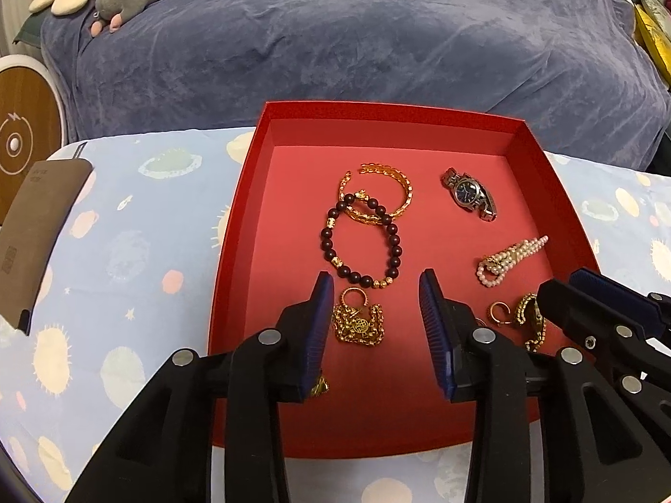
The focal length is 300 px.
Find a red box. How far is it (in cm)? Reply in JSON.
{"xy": [382, 405], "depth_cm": 14.8}
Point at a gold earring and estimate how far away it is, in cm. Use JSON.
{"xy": [353, 329], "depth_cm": 17.3}
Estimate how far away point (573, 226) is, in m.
0.192
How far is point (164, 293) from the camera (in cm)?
16.7
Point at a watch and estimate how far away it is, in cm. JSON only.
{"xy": [468, 190], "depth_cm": 23.9}
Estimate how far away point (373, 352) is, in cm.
16.8
